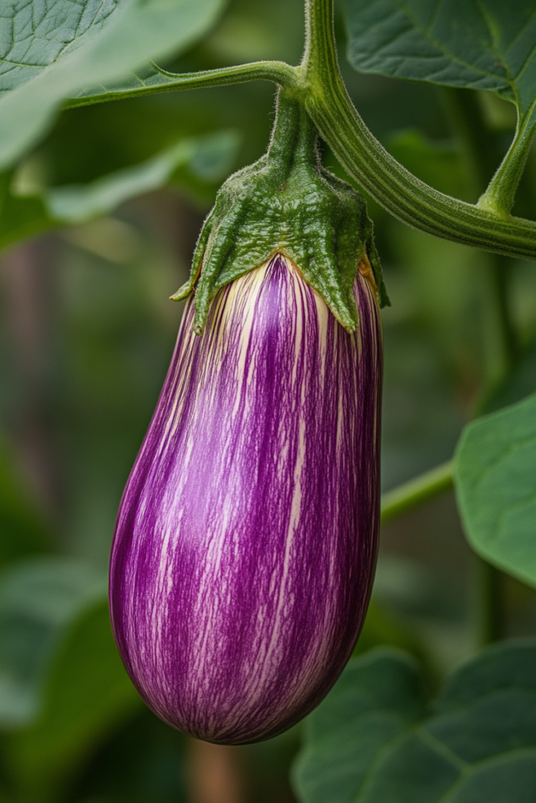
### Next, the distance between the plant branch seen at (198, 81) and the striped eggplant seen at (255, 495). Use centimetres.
10.1

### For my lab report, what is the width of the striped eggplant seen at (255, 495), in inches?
2.3

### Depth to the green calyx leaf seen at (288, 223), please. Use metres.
0.337

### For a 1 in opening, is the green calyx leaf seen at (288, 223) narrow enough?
No

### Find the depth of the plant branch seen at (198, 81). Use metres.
0.331

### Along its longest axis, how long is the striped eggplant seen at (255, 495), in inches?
5.4

